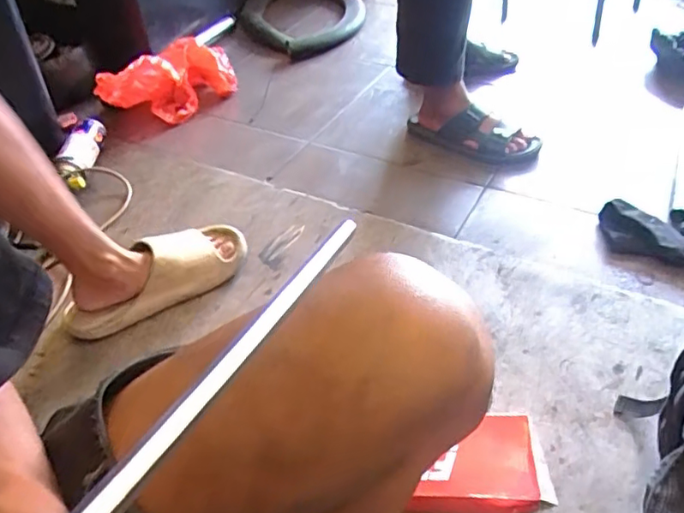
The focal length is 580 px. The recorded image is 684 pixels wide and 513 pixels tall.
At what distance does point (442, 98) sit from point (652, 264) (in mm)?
521

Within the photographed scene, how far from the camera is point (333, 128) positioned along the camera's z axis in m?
1.284

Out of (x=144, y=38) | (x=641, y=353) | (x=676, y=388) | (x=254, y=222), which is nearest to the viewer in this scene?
(x=676, y=388)

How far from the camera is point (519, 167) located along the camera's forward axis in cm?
106.3

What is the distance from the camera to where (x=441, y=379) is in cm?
27.0

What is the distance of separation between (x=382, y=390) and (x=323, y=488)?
6.7 cm

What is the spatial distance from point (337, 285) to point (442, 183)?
0.877m

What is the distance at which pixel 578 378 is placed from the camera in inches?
30.19

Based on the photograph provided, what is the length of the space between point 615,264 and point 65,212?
824mm

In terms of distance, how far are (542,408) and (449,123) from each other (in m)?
0.616

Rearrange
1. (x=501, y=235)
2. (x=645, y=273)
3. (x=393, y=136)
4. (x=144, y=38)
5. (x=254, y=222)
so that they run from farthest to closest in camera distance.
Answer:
1. (x=144, y=38)
2. (x=393, y=136)
3. (x=254, y=222)
4. (x=501, y=235)
5. (x=645, y=273)

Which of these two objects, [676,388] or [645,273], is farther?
[645,273]

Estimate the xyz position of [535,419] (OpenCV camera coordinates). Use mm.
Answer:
(242, 203, 731)

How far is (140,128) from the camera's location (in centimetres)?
147.1

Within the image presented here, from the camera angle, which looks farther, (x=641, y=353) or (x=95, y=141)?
(x=95, y=141)

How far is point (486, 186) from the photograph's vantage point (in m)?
1.077

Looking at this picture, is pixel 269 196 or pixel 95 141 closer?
pixel 269 196

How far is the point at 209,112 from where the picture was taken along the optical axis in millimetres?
1515

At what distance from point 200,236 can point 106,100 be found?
685 mm

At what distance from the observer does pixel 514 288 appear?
2.940ft

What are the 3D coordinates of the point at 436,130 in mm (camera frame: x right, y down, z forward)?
(194, -258, 1175)

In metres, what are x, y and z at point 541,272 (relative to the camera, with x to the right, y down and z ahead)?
(0.320, 0.026, 0.922)

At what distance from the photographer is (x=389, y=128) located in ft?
4.311
